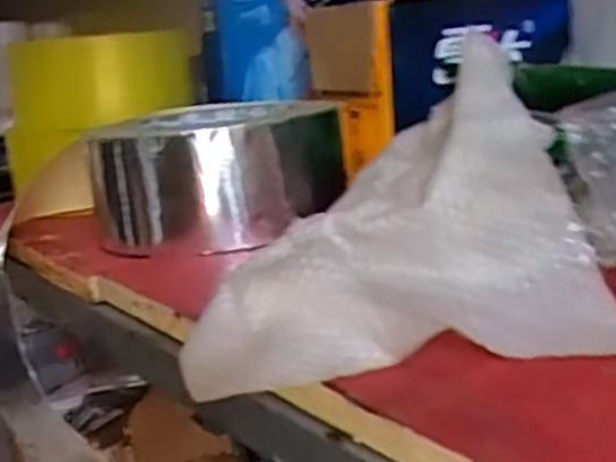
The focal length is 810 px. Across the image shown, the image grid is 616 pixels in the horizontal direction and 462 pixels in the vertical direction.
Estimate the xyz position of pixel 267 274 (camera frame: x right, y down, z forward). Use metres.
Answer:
(-0.012, 0.013, 0.238)

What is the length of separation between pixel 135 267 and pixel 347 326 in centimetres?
15.1

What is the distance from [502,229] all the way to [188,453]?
557mm

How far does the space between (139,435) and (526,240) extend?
0.50 meters

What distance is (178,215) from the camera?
0.35m

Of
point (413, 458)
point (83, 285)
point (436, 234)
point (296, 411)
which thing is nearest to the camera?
point (413, 458)

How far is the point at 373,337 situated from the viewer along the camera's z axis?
0.22 metres

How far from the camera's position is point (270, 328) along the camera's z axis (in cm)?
23.0

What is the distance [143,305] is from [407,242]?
4.11 inches

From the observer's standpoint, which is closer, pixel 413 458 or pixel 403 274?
pixel 413 458

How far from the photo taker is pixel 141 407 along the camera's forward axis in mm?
690

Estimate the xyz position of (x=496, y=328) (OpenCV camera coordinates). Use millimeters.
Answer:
(52, 27, 222)

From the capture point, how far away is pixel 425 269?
24.5 cm

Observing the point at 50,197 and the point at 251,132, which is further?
the point at 50,197

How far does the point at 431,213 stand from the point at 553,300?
0.141 ft

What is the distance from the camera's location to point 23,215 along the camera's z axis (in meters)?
0.43

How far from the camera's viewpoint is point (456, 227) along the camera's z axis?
0.24 metres

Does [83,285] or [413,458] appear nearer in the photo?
[413,458]

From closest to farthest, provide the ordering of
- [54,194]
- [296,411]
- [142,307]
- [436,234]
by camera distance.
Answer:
1. [296,411]
2. [436,234]
3. [142,307]
4. [54,194]

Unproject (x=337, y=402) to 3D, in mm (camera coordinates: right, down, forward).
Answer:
(7, 44, 205)

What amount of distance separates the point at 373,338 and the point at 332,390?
19 mm

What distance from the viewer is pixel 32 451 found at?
0.63 metres

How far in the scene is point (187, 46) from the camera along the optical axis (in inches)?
19.82
